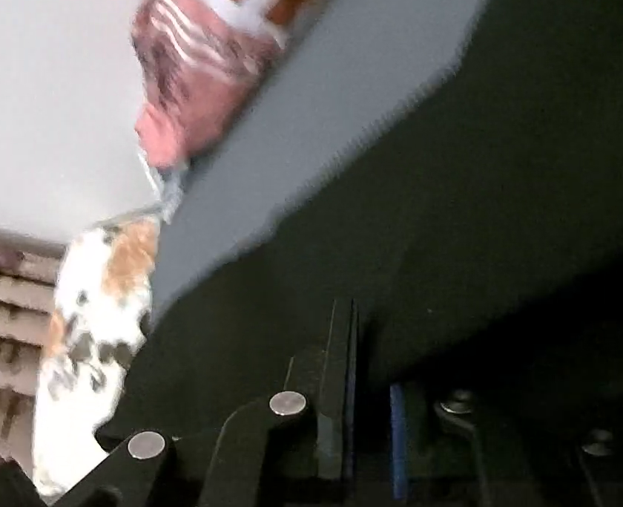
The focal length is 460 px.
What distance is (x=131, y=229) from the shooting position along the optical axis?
36.64 inches

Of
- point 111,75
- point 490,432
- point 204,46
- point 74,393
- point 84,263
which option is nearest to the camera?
point 490,432

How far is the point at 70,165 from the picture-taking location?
0.850 metres

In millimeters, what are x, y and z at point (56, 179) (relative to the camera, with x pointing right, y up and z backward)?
(-559, 143, -886)

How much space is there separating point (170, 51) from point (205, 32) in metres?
0.077

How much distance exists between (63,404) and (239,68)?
29.54 inches

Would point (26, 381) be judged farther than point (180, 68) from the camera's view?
Yes

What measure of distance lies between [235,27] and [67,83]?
1.466 ft

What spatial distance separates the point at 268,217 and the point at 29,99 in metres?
0.597

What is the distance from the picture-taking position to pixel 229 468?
7.0cm

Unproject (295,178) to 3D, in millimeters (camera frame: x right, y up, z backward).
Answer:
(-13, 59, -360)

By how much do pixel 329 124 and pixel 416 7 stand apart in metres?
0.107

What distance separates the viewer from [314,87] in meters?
0.355

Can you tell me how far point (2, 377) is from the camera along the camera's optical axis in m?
0.969

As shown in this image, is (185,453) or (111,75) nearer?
(185,453)

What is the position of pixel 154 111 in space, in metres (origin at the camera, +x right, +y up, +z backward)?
(-0.225, 0.192, -0.602)

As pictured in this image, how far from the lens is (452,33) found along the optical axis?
217 mm

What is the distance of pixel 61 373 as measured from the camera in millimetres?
831

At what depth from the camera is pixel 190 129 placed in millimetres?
528

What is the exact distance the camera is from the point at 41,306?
106.6cm

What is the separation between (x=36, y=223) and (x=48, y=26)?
623 mm

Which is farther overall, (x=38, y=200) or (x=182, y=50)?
(x=38, y=200)

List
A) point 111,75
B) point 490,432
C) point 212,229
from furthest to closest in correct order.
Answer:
1. point 111,75
2. point 212,229
3. point 490,432
